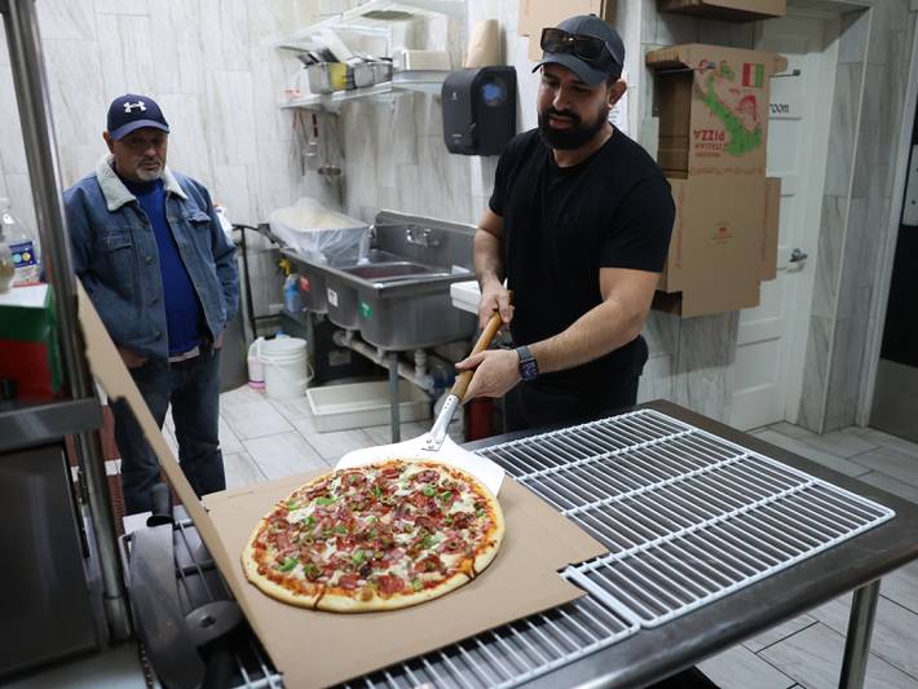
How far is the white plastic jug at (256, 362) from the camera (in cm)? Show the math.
Edges: (255, 339), (256, 387)
True size: about 30.5 cm
Size in the image = sqrt((256 - 255)^2 + (387 - 339)^2) = 48 px
Focal length: about 710 px
Depth = focal length * true size / size in the image = 710 * 30.5 / 48 = 451.1 cm
